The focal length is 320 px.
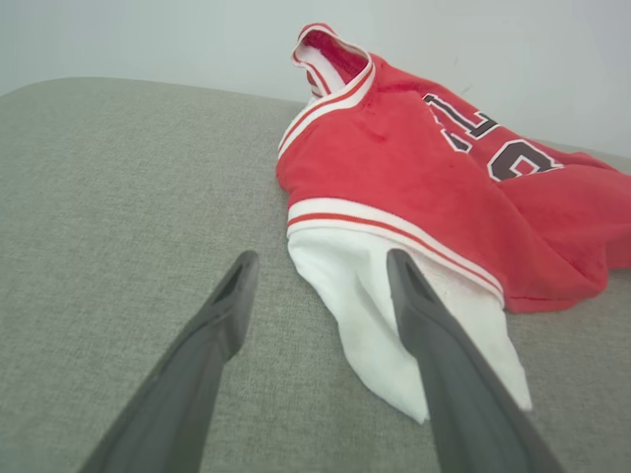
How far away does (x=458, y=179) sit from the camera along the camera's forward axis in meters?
0.186

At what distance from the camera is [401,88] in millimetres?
275

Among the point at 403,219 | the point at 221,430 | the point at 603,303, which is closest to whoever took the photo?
the point at 221,430

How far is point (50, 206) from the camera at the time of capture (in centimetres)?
20.7

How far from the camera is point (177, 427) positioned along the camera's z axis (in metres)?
0.060

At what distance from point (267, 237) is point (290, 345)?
73 millimetres

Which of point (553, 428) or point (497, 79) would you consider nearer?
point (553, 428)

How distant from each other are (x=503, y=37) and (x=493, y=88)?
7.3cm

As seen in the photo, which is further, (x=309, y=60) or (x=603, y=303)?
(x=309, y=60)

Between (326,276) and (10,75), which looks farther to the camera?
(10,75)

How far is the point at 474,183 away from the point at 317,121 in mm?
108

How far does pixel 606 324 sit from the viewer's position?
181 millimetres

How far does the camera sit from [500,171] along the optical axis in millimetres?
247

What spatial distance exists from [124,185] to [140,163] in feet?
0.094

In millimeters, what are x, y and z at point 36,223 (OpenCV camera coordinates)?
(-175, -8, 196)

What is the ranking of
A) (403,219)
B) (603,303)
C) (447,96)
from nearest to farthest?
1. (403,219)
2. (603,303)
3. (447,96)

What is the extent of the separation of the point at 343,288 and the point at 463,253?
0.066 meters

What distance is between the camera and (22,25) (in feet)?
1.616

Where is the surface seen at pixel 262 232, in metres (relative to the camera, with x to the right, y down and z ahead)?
(-0.034, -0.002, 0.204)

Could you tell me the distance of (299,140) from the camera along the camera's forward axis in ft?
0.706

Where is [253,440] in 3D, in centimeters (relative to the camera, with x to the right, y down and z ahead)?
(-2.7, 8.7, 13.1)

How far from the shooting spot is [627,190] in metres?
0.212

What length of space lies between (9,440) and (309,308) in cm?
14.2
